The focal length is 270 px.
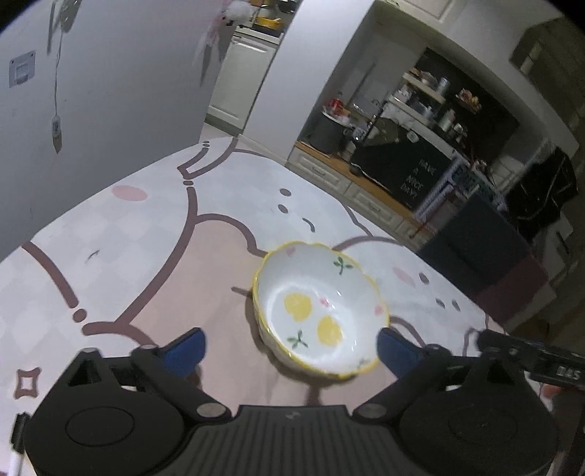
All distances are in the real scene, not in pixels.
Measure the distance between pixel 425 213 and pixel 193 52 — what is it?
1.802 metres

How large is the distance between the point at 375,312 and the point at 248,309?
141 millimetres

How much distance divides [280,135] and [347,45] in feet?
2.846

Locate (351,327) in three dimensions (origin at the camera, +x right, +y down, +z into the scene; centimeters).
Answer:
(6.7, 6.8, 29.9)

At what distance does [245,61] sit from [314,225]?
6.654 ft

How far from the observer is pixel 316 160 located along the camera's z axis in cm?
193.2

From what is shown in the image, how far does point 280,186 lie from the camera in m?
0.437

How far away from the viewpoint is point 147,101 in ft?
1.864

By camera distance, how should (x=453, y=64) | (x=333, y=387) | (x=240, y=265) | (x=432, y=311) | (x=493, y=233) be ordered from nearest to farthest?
(x=333, y=387)
(x=240, y=265)
(x=432, y=311)
(x=493, y=233)
(x=453, y=64)

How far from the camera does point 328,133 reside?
5.934 ft

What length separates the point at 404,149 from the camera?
66.44 inches

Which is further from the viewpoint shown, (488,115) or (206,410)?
(488,115)

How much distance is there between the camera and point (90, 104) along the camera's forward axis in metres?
0.407

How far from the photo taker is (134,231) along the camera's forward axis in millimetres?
266

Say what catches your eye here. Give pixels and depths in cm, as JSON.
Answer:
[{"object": "table", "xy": [154, 234], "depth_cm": 27.6}]

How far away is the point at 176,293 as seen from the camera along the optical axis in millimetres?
247

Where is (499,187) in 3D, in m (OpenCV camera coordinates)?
(1.512, -0.582, 1.499)

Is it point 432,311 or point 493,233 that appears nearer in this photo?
point 432,311
